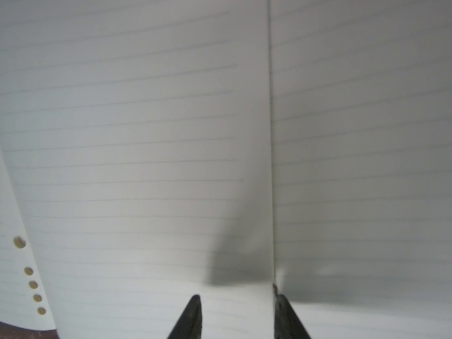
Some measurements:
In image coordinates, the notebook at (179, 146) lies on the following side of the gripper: left.
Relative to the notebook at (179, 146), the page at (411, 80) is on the right in the image.
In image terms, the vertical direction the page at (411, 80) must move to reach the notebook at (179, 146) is down.
